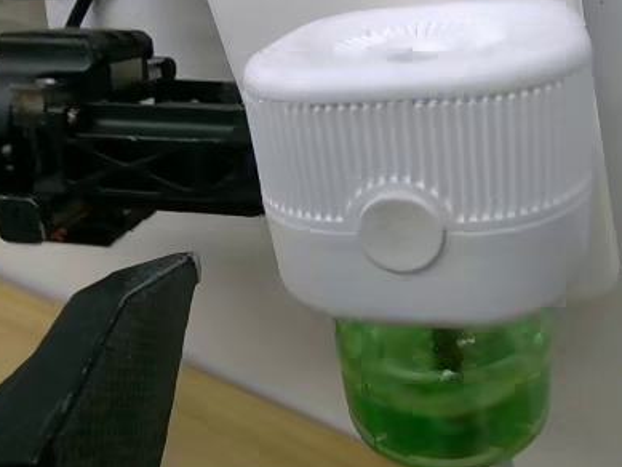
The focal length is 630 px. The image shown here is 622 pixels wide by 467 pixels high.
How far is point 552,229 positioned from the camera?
90mm

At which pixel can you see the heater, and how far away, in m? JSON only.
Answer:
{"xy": [424, 197], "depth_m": 0.085}

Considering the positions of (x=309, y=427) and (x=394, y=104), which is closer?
(x=394, y=104)

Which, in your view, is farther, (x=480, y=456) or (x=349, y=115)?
(x=480, y=456)

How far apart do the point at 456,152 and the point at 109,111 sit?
0.341 feet

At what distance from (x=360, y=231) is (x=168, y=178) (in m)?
0.078

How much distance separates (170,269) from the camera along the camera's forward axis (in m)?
0.094

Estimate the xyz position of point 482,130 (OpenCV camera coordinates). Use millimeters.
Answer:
(23, -14, 82)

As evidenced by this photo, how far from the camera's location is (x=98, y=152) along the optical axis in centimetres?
15.9

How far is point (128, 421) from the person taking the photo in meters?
0.078

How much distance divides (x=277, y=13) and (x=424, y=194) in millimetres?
80

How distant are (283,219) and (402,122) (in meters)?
0.026

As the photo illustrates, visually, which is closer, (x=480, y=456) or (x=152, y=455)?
(x=152, y=455)

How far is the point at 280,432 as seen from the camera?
0.378 m

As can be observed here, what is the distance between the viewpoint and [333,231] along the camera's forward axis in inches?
3.68

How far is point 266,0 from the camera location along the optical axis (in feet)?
0.478

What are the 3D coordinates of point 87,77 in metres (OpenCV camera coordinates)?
(-0.056, -0.039, 0.158)

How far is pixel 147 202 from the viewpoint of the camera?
162 millimetres
